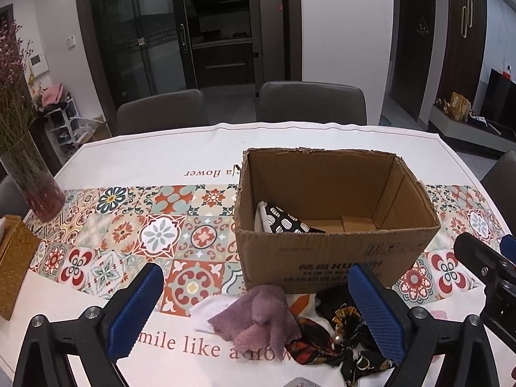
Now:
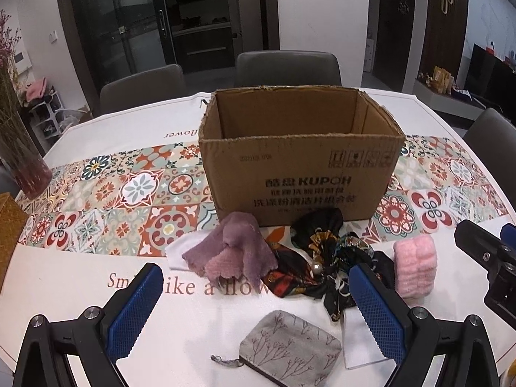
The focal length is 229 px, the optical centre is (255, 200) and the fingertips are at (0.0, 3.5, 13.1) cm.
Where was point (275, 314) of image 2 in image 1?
[297, 384]
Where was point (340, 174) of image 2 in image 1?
[372, 260]
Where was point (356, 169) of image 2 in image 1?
[389, 255]
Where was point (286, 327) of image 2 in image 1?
out of view
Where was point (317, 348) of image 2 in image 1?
out of view
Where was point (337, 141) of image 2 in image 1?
[377, 237]
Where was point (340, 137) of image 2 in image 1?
[381, 234]
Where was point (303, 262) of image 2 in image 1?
[326, 335]
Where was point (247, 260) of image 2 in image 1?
[274, 335]
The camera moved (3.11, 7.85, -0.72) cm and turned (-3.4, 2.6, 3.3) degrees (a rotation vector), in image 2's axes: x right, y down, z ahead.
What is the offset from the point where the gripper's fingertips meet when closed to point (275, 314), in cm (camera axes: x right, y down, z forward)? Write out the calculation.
In image 1: (297, 384)
Lens distortion: too large to triangulate
Estimated depth ≈ 22.4 cm
Right of the camera ≈ 2.1 cm
Down from the camera ≈ 12.2 cm
Offset = (right, down, depth) − fingertips = (2.1, 12.2, 22.4) − (0.0, 3.5, 13.1) = (2.1, 8.7, 9.3) cm
Would closing now pinch that exact spot? no
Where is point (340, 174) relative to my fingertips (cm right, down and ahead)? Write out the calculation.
In image 1: (372, 260)
Lens distortion: too large to triangulate
Estimated depth ≈ 25.4 cm
Right of the camera ≈ 9.9 cm
Down from the camera ≈ -3.1 cm
Offset = (right, down, depth) − fingertips = (9.9, -3.1, 25.4) − (0.0, 3.5, 13.1) = (9.9, -6.6, 12.3) cm
Would closing now pinch that exact spot? no
